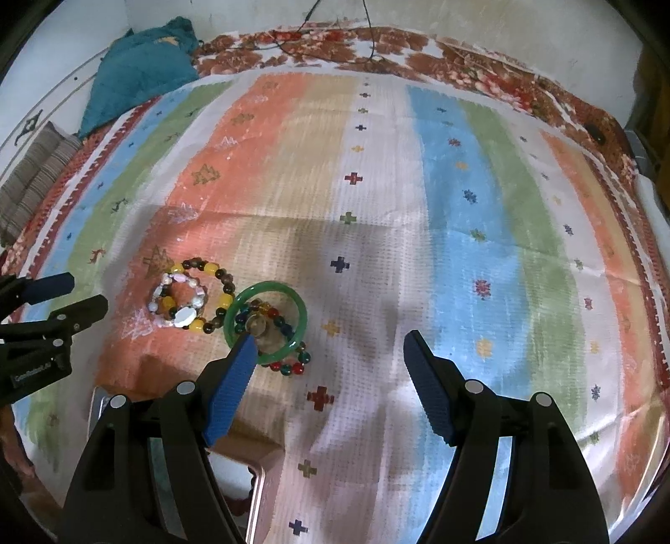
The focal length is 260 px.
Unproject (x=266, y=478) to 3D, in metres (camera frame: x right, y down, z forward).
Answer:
(-0.038, 0.113, 0.105)

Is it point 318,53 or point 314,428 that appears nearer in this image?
point 314,428

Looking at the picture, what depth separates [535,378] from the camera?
175 mm

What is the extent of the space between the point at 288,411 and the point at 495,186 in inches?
13.75

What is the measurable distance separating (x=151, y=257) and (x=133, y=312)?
0.06m

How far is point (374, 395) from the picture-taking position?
17.7 cm

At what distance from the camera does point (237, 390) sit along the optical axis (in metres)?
0.09

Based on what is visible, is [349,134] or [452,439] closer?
[452,439]

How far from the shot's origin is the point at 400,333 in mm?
198

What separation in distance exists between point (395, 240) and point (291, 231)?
0.328 ft

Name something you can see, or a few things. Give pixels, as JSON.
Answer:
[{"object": "teal cushion", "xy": [138, 79]}]

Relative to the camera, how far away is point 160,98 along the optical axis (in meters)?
0.43

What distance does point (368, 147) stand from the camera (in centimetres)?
30.2

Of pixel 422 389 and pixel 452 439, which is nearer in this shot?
pixel 452 439

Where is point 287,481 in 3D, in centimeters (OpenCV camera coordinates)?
(-3.5, 15.4, 14.2)

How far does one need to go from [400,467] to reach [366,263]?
0.17 m

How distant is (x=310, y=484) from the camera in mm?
140

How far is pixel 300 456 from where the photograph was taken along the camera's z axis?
15.3 centimetres
